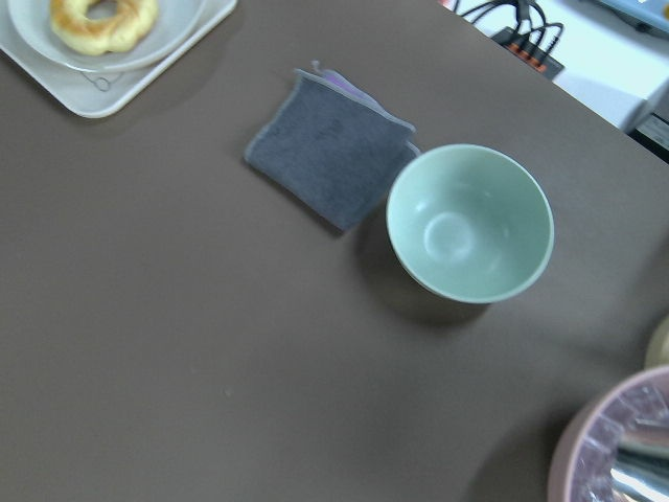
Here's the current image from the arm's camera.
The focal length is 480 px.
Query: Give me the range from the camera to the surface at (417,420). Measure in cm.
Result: 39.7 centimeters
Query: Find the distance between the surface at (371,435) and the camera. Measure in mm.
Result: 393 millimeters
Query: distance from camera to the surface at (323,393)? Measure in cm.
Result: 40.2 centimeters
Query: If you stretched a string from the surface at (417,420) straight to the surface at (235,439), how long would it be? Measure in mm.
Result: 149 millimeters
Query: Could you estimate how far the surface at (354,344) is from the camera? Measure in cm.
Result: 41.4 centimeters
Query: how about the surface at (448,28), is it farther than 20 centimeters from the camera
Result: Yes
